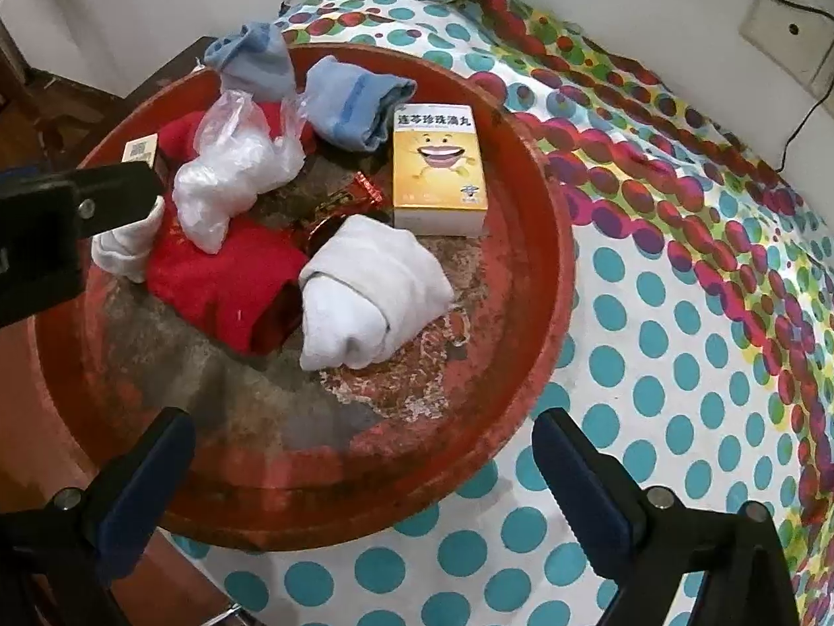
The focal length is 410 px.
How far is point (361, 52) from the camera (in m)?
0.26
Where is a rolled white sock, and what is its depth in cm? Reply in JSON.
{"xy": [366, 295], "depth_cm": 16.7}
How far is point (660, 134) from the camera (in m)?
0.27
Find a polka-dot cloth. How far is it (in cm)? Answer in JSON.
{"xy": [663, 388], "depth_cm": 18.7}
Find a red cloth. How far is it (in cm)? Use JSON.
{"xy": [220, 285], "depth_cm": 18.1}
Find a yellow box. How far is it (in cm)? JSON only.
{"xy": [436, 166], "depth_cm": 21.7}
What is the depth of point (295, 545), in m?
0.14
